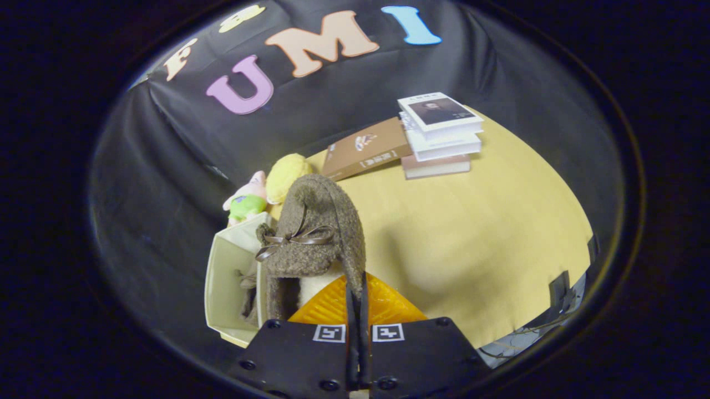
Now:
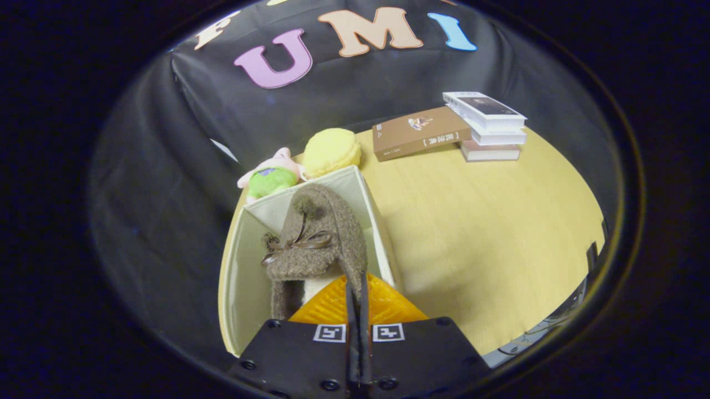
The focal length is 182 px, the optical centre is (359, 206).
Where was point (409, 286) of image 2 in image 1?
hidden
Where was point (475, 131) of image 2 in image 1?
[413, 147]
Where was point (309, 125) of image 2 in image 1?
[281, 146]
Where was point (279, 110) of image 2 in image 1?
[254, 134]
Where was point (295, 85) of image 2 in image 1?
[264, 109]
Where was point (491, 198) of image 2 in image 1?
[419, 220]
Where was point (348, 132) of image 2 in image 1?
[300, 158]
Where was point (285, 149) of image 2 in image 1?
[260, 173]
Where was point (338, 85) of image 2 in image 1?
[299, 106]
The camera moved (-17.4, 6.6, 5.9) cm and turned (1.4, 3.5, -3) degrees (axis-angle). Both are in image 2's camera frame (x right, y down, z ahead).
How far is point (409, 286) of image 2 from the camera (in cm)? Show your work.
In image 1: hidden, so can't triangulate
Depth by eye ≈ 26.0 cm
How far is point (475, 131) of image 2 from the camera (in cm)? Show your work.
In image 1: (413, 147)
Lens distortion: too large to triangulate
Depth by eye ≈ 34.9 cm
